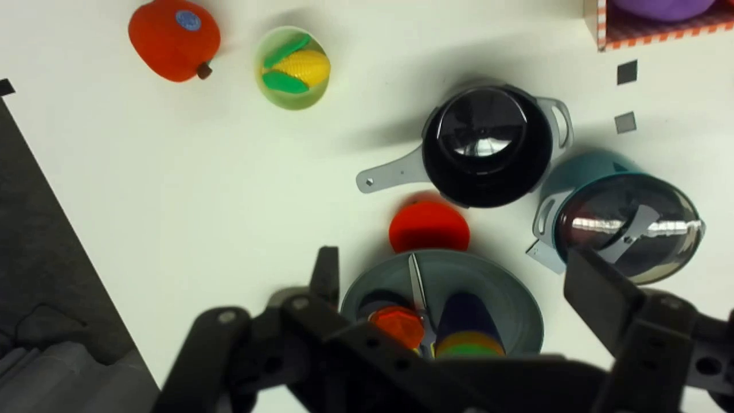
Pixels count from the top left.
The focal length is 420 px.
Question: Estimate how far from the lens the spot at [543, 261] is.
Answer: 0.506 metres

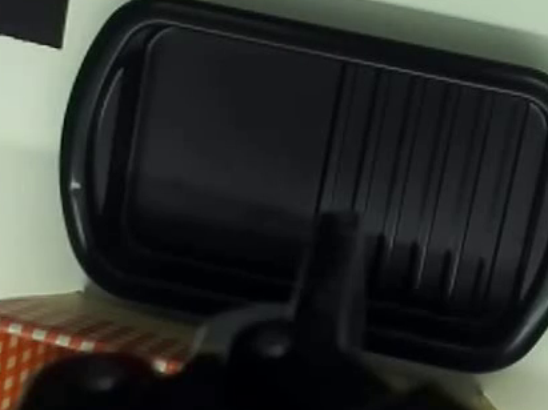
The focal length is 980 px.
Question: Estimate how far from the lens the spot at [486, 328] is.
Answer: 0.493 metres

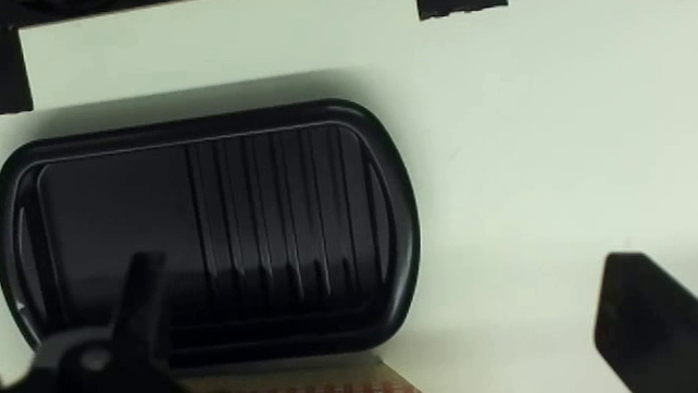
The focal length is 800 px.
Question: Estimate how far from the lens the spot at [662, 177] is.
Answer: 0.505 metres

